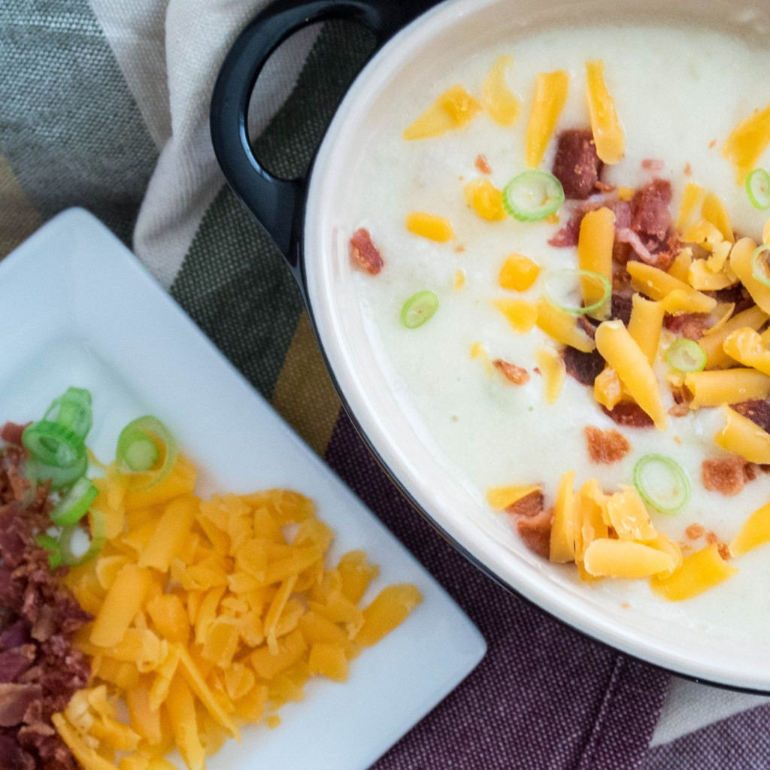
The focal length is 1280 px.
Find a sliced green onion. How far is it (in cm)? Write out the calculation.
Pixel: (146, 452)
Endpoints: (142, 489), (148, 414)
Apparent span = √((148 − 142)² + (489 − 414)²) = 75 px
Physical span ≈ 1.8 cm
Distance from the camera = focal length × physical span / apparent span = 1280 × 1.8 / 75 = 30.7 cm
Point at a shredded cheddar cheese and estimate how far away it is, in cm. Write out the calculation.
Pixel: (604, 116)
Endpoints: (591, 62), (614, 162)
Apparent span = √((614 − 591)² + (162 − 62)²) = 103 px
Physical span ≈ 2.2 cm
Distance from the camera = focal length × physical span / apparent span = 1280 × 2.2 / 103 = 27.3 cm
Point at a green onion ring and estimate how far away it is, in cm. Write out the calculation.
Pixel: (578, 288)
Endpoints: (543, 284), (611, 294)
Apparent span = √((611 − 543)² + (294 − 284)²) = 69 px
Physical span ≈ 1.5 cm
Distance from the camera = focal length × physical span / apparent span = 1280 × 1.5 / 69 = 27.8 cm
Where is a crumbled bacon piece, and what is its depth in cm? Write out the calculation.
Pixel: (577, 163)
Endpoints: (574, 128), (579, 199)
Apparent span = √((579 − 574)² + (199 − 128)²) = 71 px
Physical span ≈ 1.5 cm
Distance from the camera = focal length × physical span / apparent span = 1280 × 1.5 / 71 = 27.0 cm
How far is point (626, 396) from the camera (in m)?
0.273
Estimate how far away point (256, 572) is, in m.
0.302
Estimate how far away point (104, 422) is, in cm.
32.4
